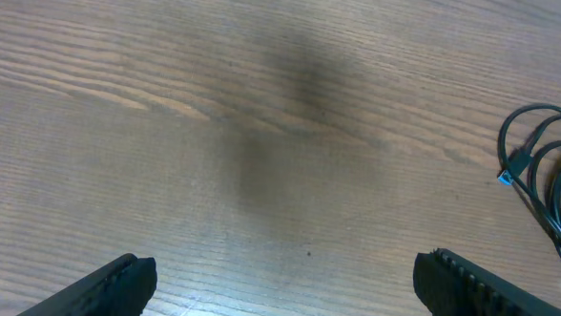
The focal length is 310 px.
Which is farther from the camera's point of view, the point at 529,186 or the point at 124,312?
the point at 529,186

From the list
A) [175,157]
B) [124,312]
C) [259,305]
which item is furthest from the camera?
[175,157]

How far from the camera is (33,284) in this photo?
25.8 centimetres

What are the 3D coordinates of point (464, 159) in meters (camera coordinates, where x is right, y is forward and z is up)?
(0.190, 0.315, -0.002)

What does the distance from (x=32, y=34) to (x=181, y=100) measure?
166mm

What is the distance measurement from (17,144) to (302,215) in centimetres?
27.0

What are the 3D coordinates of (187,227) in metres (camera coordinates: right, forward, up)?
(-0.083, 0.278, -0.062)

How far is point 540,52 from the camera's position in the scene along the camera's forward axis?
356 millimetres

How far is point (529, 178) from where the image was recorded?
316 millimetres

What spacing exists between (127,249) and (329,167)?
0.197 meters

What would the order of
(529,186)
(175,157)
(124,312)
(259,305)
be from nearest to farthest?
1. (124,312)
2. (259,305)
3. (175,157)
4. (529,186)

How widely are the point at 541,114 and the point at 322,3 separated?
27.3 cm

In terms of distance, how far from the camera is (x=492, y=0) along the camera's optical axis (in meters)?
0.369

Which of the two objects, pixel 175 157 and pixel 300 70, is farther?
pixel 300 70

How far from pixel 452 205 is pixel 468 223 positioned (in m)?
0.023

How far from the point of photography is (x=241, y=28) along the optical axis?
333 mm

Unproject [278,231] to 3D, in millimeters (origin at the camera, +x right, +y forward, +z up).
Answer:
(-2, 284, -67)

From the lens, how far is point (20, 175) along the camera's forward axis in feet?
0.913

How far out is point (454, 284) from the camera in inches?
3.13

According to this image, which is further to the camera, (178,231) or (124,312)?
(178,231)

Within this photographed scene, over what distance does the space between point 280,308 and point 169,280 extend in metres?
0.099

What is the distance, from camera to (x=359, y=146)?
310 millimetres

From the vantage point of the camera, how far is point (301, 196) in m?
0.293
